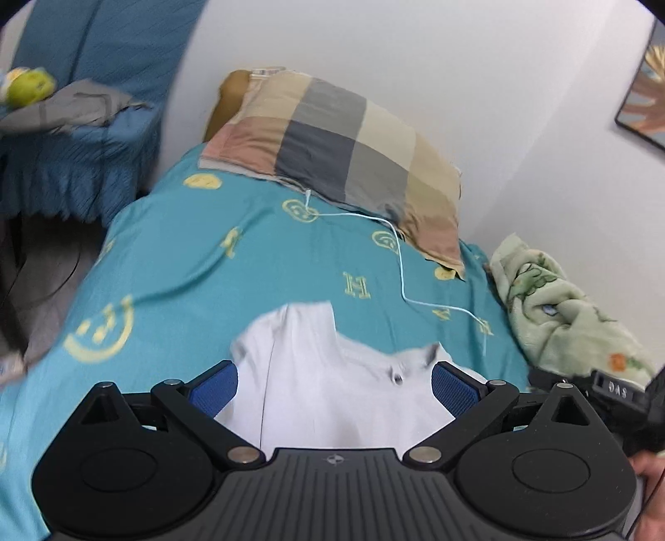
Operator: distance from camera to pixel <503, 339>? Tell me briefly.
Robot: Estimated at 61.6 cm.
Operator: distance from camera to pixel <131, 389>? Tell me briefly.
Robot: Estimated at 21.0 cm.
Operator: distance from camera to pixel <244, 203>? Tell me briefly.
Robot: Estimated at 48.7 cm.
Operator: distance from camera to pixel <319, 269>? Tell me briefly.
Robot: Estimated at 46.2 cm.
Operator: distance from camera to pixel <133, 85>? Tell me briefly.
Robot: Estimated at 62.7 cm.
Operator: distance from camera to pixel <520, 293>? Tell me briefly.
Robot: Estimated at 68.1 cm.
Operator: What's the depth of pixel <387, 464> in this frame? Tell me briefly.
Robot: The camera is 5.8 cm from pixel <387, 464>.
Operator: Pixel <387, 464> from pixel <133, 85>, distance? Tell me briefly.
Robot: About 106.5 cm, straight-line.
